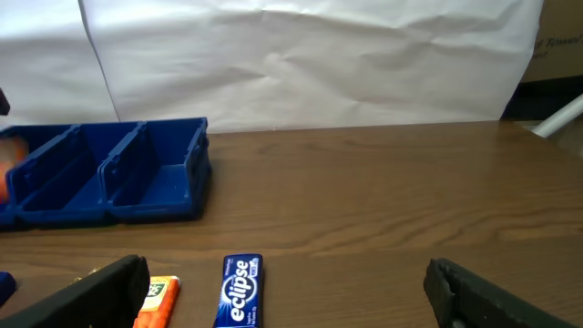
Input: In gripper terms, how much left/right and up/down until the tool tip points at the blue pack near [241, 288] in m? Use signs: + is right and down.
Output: (-0.045, +0.145)
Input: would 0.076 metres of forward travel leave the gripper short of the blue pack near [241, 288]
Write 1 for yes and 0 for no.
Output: 1
